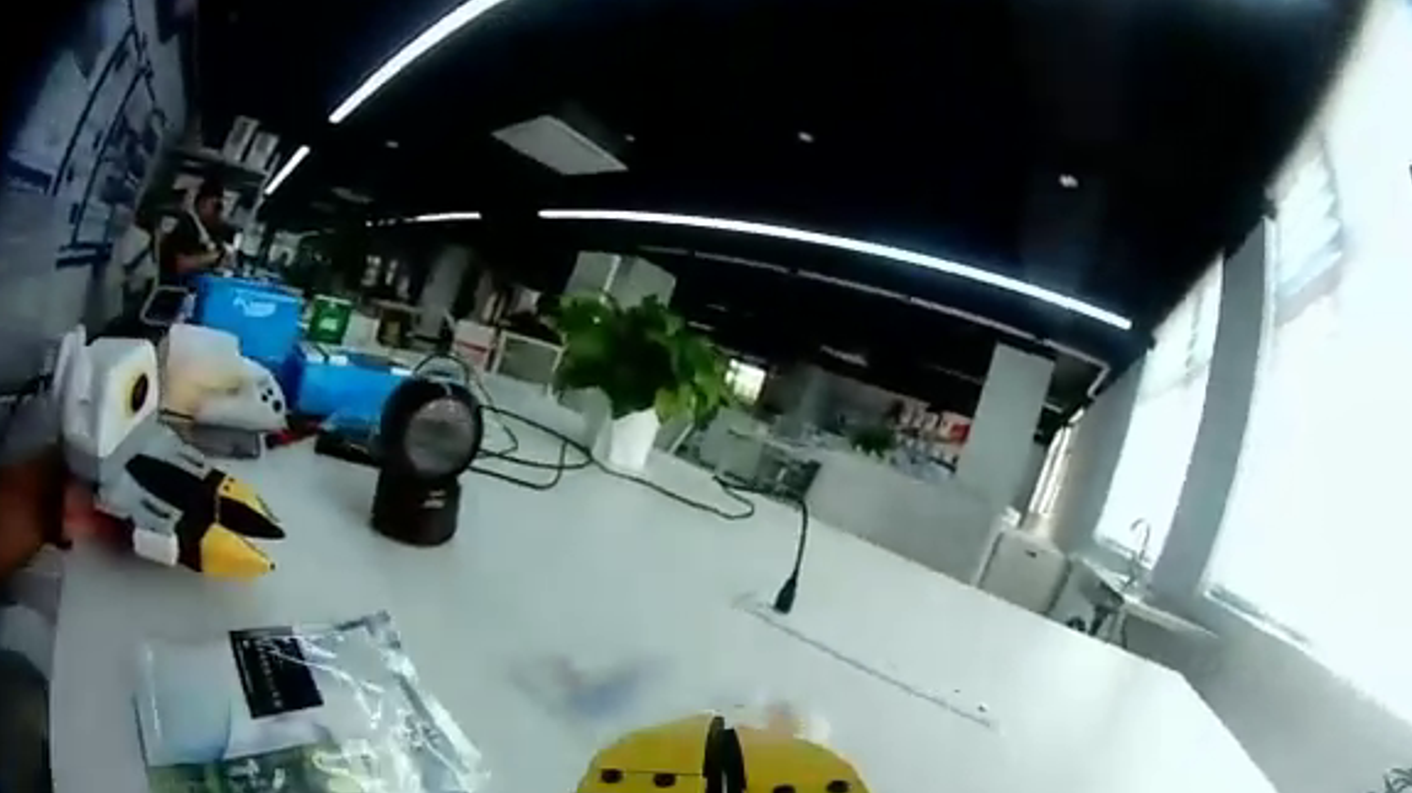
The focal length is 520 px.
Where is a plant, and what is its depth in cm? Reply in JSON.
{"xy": [634, 354], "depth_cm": 87.1}
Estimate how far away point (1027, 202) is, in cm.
252.0
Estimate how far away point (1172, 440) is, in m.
2.26
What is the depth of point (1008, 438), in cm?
466.0
